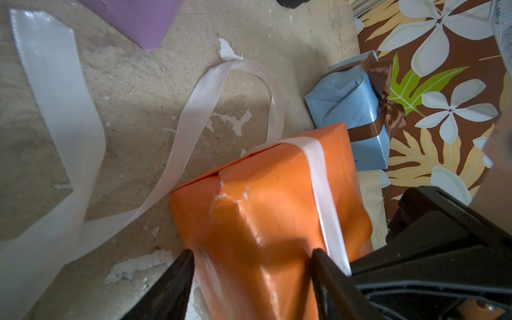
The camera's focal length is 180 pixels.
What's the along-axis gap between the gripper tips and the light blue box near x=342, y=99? 0.178 m
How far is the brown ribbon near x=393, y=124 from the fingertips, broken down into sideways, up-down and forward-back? right 0.222 m, up 0.003 m and forward 0.216 m
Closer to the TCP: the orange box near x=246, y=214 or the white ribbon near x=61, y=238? the orange box
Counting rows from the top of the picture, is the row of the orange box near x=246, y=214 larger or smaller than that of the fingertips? smaller
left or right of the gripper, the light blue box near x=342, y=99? right
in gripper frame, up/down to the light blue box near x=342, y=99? up 0.047 m
